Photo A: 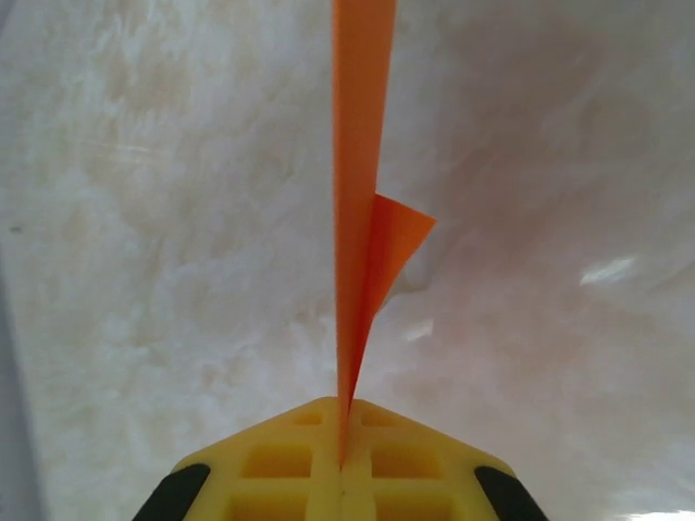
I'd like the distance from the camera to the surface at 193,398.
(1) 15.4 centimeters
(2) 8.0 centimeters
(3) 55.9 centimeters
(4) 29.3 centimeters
4
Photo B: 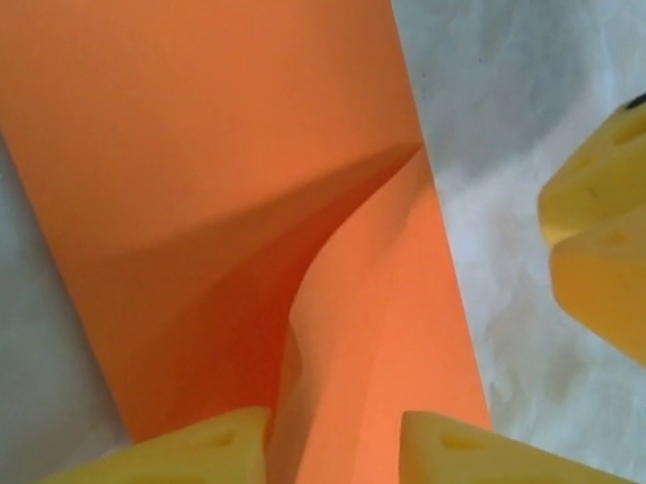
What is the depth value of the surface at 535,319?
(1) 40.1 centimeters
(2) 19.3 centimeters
2
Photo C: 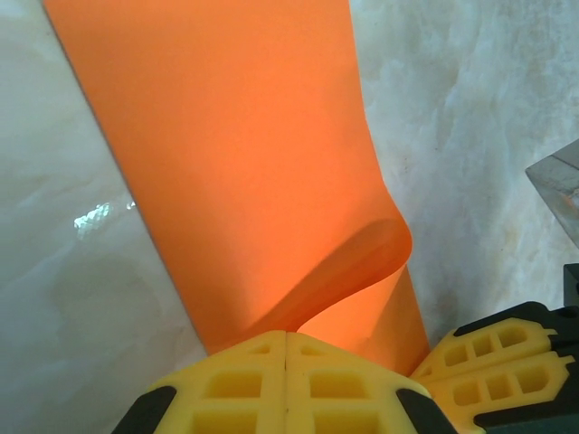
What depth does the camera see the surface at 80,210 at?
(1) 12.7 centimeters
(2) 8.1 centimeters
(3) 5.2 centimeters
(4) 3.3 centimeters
2
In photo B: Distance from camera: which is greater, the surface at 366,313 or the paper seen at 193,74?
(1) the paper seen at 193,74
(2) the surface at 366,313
2
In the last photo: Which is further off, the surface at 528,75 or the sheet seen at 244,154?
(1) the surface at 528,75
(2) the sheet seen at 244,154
1
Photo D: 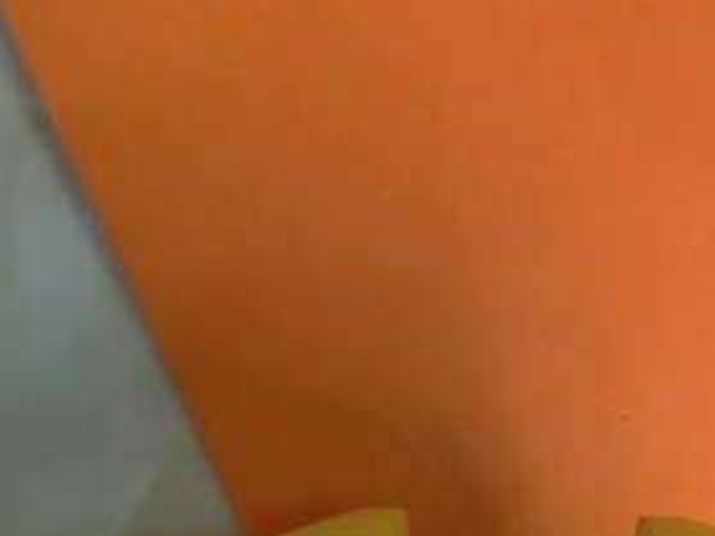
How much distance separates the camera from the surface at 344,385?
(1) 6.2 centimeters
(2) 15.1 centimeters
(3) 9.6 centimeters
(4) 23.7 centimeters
3
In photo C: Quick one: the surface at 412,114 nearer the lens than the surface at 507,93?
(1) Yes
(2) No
1
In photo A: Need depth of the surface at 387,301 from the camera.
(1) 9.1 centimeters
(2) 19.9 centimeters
2
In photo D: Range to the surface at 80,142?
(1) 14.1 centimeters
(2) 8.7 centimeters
2
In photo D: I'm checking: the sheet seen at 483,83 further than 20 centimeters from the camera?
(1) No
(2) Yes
1
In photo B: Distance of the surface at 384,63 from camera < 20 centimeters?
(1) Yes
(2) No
1
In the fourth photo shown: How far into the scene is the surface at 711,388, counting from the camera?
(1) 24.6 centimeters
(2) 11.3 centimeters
2
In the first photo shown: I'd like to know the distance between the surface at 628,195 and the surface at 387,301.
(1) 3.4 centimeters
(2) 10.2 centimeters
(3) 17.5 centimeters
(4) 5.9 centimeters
2
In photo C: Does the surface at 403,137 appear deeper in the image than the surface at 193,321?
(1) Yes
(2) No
1
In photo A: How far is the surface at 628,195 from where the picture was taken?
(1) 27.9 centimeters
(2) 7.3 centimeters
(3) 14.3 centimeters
3
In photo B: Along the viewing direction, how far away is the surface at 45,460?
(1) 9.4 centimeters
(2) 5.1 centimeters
1
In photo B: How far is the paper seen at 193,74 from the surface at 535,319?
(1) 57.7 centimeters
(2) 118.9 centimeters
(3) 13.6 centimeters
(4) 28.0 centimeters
3
